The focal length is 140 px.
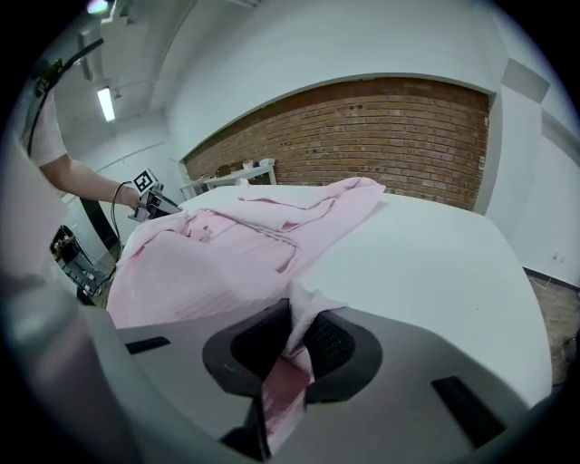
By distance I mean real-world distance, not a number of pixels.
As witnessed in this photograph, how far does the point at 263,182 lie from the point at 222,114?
1.13m

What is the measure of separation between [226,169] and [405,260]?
179.5cm

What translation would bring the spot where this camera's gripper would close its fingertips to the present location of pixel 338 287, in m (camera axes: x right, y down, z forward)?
(0.051, -0.001, 0.018)

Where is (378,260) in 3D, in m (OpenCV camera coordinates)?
(0.098, 0.030, 0.142)

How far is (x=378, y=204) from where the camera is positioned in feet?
0.83

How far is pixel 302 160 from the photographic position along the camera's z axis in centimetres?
135.4

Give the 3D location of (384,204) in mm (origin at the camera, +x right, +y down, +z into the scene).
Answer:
(191, -63, 251)

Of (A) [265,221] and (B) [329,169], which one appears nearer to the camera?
(A) [265,221]

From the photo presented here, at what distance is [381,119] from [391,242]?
1224mm

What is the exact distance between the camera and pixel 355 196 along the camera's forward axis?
246 mm

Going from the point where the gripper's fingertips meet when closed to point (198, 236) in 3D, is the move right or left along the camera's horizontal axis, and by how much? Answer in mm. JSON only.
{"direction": "left", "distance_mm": 170}

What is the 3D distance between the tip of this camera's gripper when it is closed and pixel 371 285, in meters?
0.08

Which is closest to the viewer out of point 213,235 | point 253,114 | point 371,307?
point 371,307

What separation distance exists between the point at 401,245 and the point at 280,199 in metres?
0.26

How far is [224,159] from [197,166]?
52.95 inches

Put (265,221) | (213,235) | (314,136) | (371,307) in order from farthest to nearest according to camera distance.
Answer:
(314,136) > (213,235) > (265,221) > (371,307)

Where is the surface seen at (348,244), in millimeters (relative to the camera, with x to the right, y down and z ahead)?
(73, 13, 173)

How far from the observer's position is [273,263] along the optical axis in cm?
15.0

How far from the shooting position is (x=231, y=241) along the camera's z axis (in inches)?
8.23

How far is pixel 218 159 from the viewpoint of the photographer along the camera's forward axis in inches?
81.91

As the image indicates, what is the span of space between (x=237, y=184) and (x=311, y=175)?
30.15 inches

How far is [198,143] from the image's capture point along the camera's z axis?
1.98 m

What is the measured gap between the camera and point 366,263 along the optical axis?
0.14 meters

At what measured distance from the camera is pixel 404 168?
864mm

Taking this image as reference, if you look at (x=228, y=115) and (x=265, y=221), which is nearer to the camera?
(x=265, y=221)

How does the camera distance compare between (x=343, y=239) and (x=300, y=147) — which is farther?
(x=300, y=147)
